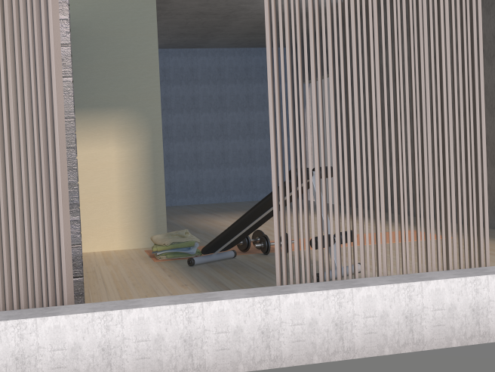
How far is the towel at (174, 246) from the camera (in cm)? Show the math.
Endpoints: (151, 248), (197, 243)
Real size ≈ 40.2 cm
Apparent size = √((197 − 151)² + (248 − 243)²) = 46 px
Focal length ≈ 670 px
Distance = focal length × real size / apparent size = 670 × 40.2 / 46 = 585.5 cm
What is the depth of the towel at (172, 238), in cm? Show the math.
Endpoints: (151, 241), (194, 235)
Real size ≈ 37.2 cm
Apparent size = √((194 − 151)² + (241 − 235)²) = 43 px
Distance = focal length × real size / apparent size = 670 × 37.2 / 43 = 579.6 cm
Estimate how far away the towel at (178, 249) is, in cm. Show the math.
Endpoints: (152, 251), (197, 248)
Real size ≈ 40.0 cm
Apparent size = √((197 − 152)² + (251 − 248)²) = 45 px
Distance = focal length × real size / apparent size = 670 × 40.0 / 45 = 595.6 cm
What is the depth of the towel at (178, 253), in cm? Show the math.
Endpoints: (155, 256), (197, 251)
Real size ≈ 37.0 cm
Apparent size = √((197 − 155)² + (256 − 251)²) = 42 px
Distance = focal length × real size / apparent size = 670 × 37.0 / 42 = 590.2 cm
